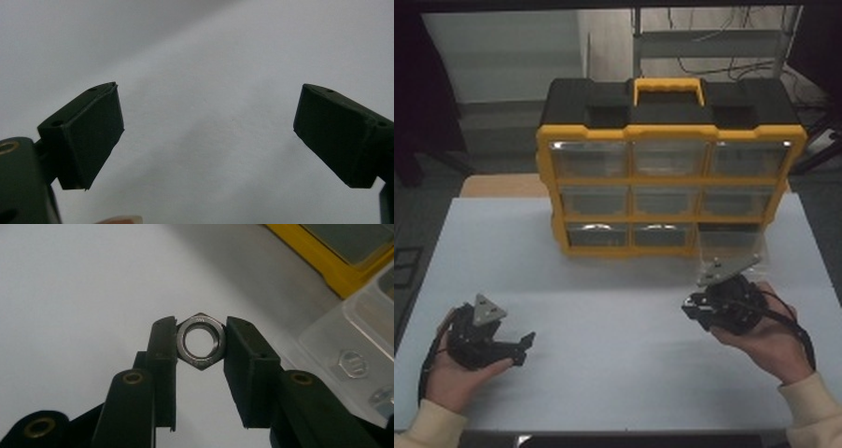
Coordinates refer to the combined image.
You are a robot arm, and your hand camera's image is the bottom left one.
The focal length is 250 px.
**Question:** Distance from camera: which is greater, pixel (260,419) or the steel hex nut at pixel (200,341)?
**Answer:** The steel hex nut at pixel (200,341).

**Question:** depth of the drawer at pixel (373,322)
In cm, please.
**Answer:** 12.2cm or so.

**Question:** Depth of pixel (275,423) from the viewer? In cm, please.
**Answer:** Pixel (275,423) sits about 7.7cm away.

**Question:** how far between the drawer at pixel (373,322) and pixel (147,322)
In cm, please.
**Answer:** Approximately 15.2cm.

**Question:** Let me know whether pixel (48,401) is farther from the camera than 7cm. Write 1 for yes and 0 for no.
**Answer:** 1

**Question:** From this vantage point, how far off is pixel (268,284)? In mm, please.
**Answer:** It's 239mm away.

